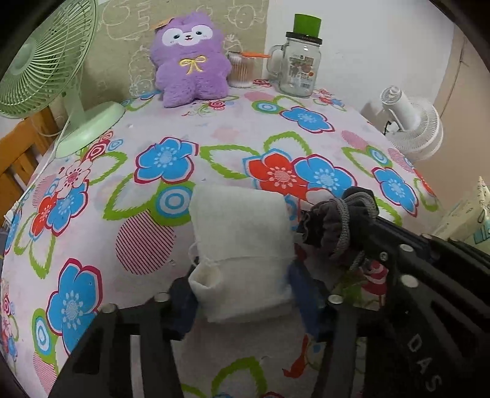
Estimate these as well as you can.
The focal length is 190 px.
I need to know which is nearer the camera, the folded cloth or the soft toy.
folded cloth

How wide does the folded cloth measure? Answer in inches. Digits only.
2.3

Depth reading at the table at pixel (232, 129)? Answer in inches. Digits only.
8.8

